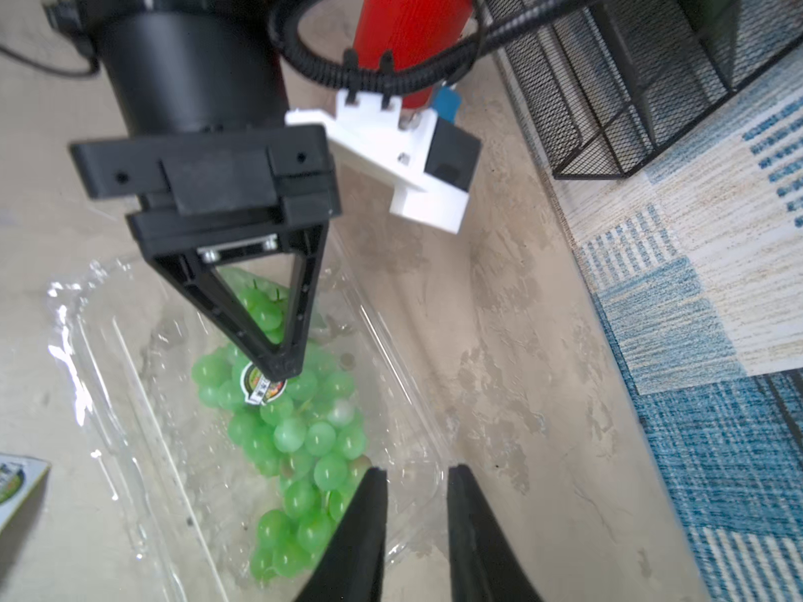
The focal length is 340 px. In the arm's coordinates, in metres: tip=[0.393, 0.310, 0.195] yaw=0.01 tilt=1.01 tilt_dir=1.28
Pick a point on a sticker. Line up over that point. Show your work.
Sticker: at (261, 392)
Where the gripper would land: (321, 488)
Offset right in the picture ≈ -0.045 m
Offset up in the picture ≈ 0.048 m
Picture right, in the arm's axes = (cos(yaw), sin(yaw)) = (cos(0.01), sin(0.01)) = (1.000, 0.010)
Picture up, in the arm's axes = (-sin(yaw), cos(yaw)) = (-0.010, 1.000)
Move = offset right × picture right + offset up × picture up = -0.045 × (1.000, 0.010) + 0.048 × (-0.010, 1.000) = (-0.045, 0.048) m
New position = tip + move = (0.393, 0.310) + (-0.045, 0.048) = (0.348, 0.358) m
Distance to move = √((-0.045)² + 0.048²) = 0.066 m
Already lined up (within 0.02 m)? 0.066 ≥ 0.02, so no
